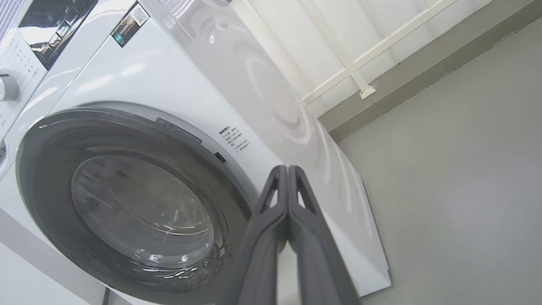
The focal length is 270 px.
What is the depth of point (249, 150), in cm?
41.7
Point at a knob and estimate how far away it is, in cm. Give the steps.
Location: (1, 83)
Edge pixels: (0, 69), (2, 100)
Size in the image = sqrt((2 - 0)^2 + (100 - 69)^2) = 31 px
Real size: about 5.2 cm
Depth = focal length * real size / size in the image = 270 * 5.2 / 31 = 45.3 cm
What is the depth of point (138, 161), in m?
0.48
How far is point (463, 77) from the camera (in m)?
0.95
